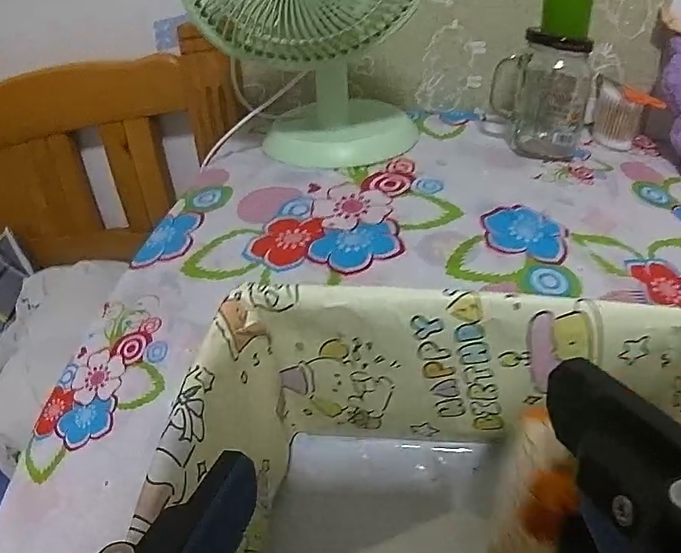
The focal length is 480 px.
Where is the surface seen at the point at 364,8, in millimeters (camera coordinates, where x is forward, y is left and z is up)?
(351, -11, 220)

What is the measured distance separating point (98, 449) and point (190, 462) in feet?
0.48

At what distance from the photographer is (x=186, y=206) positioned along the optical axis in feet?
1.44

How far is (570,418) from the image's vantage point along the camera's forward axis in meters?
0.08

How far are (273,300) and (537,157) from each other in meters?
0.40

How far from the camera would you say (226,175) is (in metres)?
0.48

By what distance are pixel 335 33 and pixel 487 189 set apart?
0.20 metres

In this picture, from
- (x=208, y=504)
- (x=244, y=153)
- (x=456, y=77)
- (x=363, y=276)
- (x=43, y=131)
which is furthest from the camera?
(x=43, y=131)

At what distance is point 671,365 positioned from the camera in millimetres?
162

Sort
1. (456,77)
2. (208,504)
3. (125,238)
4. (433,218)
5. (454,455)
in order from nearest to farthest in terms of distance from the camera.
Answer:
(208,504), (454,455), (433,218), (456,77), (125,238)

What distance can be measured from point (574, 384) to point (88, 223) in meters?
0.84

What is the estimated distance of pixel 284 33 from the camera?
364mm

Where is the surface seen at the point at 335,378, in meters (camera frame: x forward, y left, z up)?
(0.196, 0.003, -0.042)

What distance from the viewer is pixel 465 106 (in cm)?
59.3

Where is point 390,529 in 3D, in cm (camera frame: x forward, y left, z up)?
(18.8, -1.9, -10.9)

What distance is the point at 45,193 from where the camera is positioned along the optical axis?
2.352ft

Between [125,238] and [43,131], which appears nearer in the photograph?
[43,131]

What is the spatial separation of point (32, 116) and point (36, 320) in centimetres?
37.1

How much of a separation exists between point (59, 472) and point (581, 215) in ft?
1.45

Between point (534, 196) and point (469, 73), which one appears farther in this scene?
point (469, 73)

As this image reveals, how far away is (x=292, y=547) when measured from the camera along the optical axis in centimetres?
18.4

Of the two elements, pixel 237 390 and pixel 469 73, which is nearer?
pixel 237 390

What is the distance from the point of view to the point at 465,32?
0.53 m
